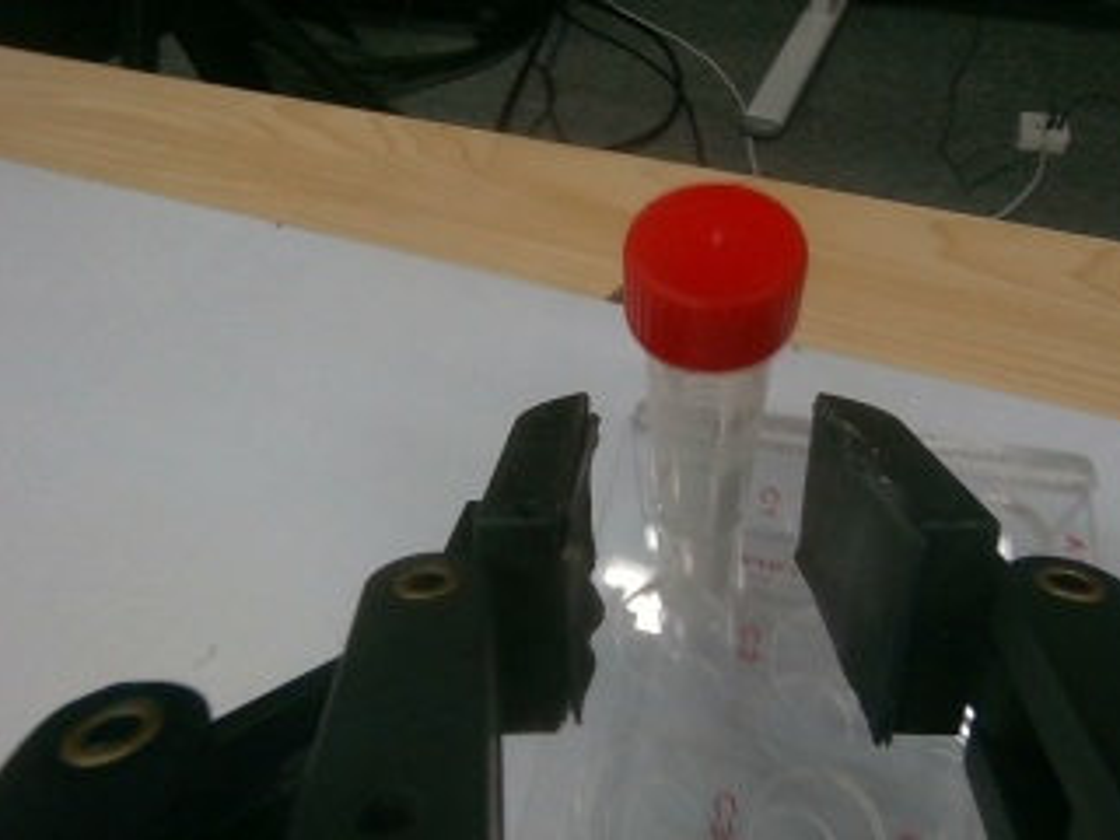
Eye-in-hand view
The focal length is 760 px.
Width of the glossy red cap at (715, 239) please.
2.0 centimeters
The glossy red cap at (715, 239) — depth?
8.5 centimeters
